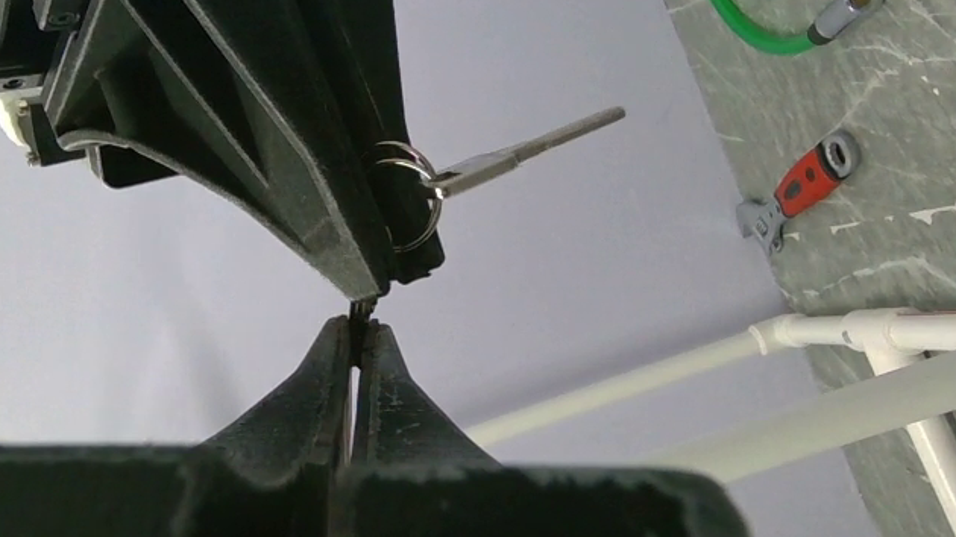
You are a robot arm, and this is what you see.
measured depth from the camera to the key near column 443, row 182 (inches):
5
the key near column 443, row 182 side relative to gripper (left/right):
right
